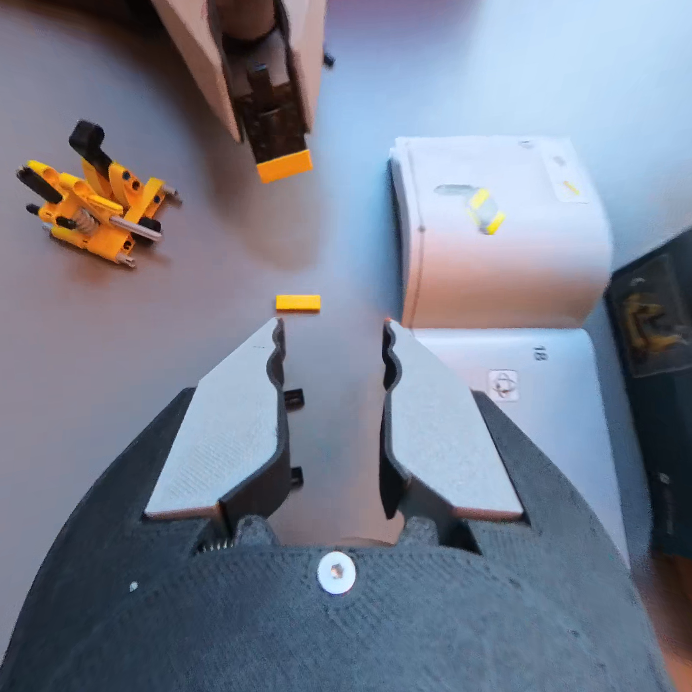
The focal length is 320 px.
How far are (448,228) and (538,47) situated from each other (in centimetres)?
19.3

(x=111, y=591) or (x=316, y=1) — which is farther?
(x=316, y=1)

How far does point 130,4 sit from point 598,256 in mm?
324

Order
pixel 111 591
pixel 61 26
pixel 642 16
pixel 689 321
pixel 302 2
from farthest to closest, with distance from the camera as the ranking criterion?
pixel 642 16
pixel 61 26
pixel 689 321
pixel 302 2
pixel 111 591

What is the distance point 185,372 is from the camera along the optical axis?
164 millimetres

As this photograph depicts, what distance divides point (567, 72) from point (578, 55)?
0.76 inches

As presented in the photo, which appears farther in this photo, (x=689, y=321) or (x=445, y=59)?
(x=445, y=59)

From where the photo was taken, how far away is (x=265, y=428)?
3.10 inches

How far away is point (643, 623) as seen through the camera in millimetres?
49

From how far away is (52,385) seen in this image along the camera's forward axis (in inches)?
6.19

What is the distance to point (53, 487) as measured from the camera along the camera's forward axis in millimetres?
146

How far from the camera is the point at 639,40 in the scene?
24.5cm

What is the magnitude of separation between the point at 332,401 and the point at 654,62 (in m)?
0.329

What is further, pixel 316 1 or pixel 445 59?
pixel 445 59

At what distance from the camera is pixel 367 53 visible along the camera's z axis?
0.746 ft

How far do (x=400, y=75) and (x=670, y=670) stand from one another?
355 mm

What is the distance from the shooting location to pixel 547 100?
0.226 meters

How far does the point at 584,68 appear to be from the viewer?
23.5 cm

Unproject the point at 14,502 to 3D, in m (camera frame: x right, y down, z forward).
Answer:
(-0.156, 0.074, 0.143)

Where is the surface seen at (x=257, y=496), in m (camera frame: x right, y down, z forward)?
(-0.019, 0.032, 0.066)

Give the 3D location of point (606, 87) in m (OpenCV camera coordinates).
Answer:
(0.179, -0.177, 0.232)

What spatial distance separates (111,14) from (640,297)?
370 mm

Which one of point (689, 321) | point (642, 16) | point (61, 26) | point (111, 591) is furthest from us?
point (642, 16)
